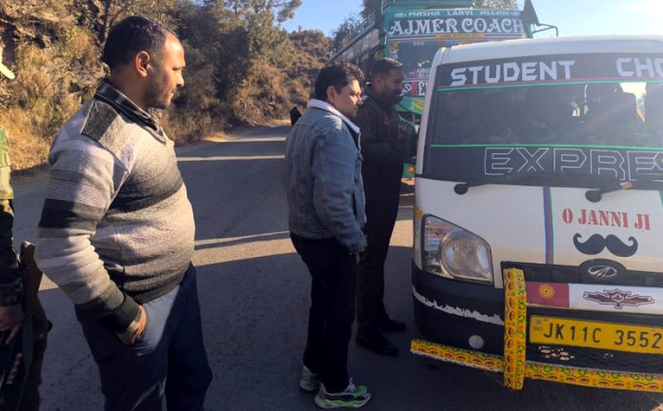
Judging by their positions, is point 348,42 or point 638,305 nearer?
point 638,305

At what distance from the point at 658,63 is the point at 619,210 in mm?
1213

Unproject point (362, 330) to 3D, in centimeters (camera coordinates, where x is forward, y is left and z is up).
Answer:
(362, -23, -93)

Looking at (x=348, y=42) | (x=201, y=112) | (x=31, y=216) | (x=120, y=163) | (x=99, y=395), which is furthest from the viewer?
(x=201, y=112)

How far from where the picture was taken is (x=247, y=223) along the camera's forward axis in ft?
24.4

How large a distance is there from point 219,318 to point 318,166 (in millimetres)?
2132

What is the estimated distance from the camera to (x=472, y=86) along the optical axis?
333cm

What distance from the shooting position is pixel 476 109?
10.8 feet

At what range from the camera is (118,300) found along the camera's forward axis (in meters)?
1.66

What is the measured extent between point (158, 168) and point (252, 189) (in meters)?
8.57

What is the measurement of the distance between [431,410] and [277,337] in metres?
1.38

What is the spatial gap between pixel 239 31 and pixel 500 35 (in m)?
26.1

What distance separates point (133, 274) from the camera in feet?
5.80

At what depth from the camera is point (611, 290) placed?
93.6 inches

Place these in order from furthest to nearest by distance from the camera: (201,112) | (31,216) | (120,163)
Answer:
(201,112) → (31,216) → (120,163)

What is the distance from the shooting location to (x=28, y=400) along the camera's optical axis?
2.12m

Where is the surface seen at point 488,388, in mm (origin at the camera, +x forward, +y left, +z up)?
(3096, -990, -1158)

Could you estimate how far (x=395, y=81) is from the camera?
359cm

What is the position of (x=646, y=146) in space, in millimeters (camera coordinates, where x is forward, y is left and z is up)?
(2867, -1841, 343)

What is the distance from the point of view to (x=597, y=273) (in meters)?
2.44

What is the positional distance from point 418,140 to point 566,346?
161 cm

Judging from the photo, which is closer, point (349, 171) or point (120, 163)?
point (120, 163)

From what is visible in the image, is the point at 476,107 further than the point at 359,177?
Yes
